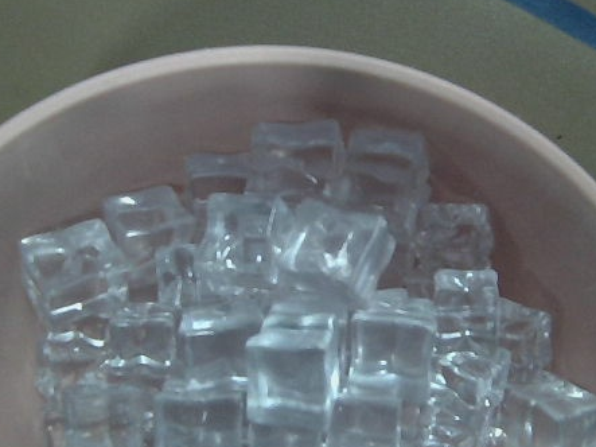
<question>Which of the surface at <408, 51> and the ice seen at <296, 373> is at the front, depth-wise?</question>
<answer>The ice seen at <296, 373></answer>
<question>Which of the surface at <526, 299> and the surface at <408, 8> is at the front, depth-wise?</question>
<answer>The surface at <526, 299></answer>
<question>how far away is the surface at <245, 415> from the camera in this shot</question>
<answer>17.6 centimeters</answer>
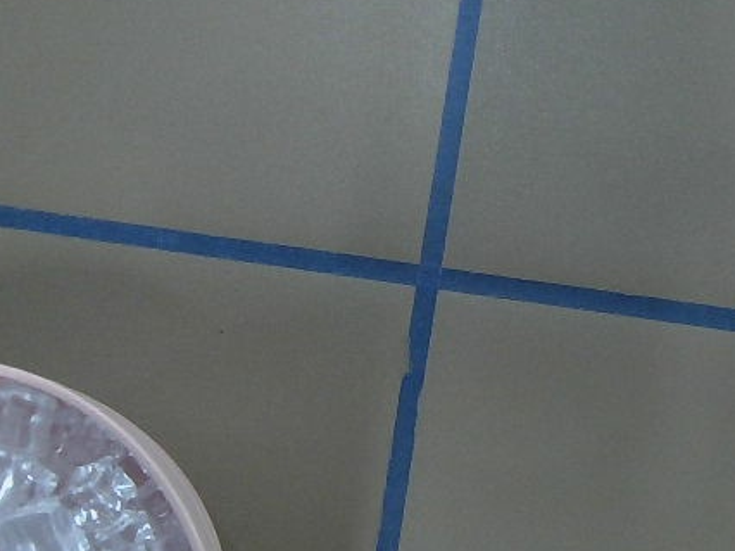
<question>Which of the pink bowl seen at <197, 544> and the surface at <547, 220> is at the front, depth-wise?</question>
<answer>The pink bowl seen at <197, 544></answer>
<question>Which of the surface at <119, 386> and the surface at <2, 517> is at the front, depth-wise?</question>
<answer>The surface at <2, 517></answer>
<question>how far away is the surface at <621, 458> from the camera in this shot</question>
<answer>34.2 centimeters</answer>
